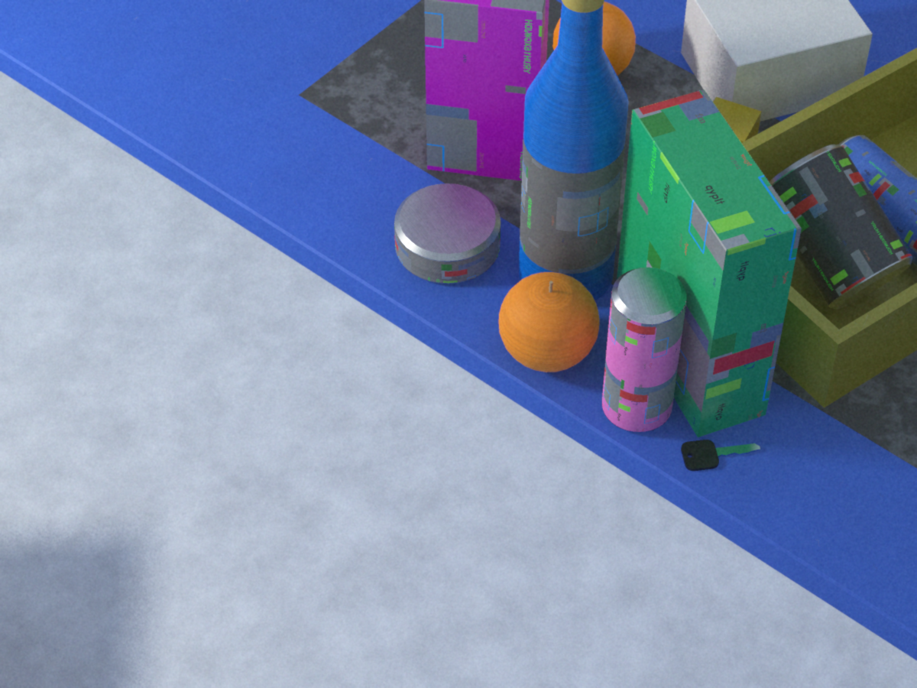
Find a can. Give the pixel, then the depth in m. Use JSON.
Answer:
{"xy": [447, 233], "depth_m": 1.601}

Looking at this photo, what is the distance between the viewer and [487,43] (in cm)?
157.6

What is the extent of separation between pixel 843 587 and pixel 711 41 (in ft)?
1.694

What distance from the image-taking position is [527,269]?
1.589 m

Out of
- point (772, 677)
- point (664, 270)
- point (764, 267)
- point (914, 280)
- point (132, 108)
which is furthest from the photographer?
point (772, 677)

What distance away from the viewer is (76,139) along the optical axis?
3.012m

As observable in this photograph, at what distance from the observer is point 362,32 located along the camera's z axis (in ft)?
5.927

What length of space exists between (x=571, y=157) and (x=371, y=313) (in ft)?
4.400

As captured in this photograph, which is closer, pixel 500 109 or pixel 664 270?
pixel 664 270

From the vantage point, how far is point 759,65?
1.679m

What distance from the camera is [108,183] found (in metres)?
2.953

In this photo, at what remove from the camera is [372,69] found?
1.775 meters

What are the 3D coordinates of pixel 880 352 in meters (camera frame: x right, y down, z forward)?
(0.320, 0.007, 1.531)

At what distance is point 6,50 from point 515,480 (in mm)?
1043

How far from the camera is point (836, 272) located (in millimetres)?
1541

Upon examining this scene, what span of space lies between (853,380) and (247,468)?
1239mm

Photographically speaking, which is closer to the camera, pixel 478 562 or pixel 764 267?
pixel 764 267

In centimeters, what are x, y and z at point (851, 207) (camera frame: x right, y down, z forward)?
(30.0, -10.4, 154.0)
